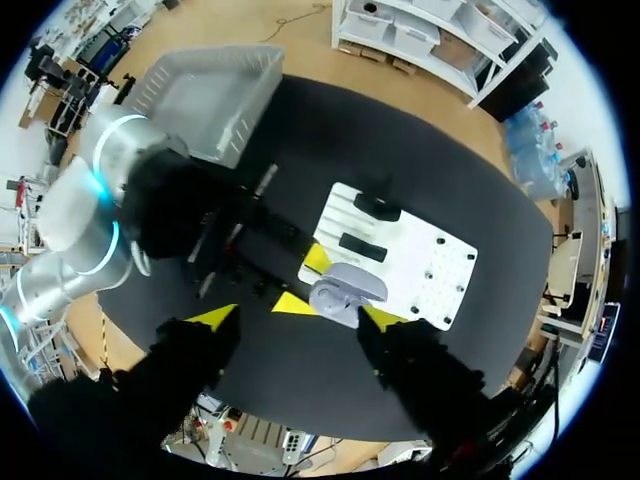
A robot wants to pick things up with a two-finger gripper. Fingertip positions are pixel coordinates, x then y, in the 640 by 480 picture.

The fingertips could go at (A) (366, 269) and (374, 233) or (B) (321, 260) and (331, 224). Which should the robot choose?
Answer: A

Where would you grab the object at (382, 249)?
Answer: [[354, 260], [365, 233]]

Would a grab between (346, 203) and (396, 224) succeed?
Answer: Yes

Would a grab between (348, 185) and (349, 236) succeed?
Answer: No

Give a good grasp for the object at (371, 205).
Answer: [[367, 224], [379, 194]]

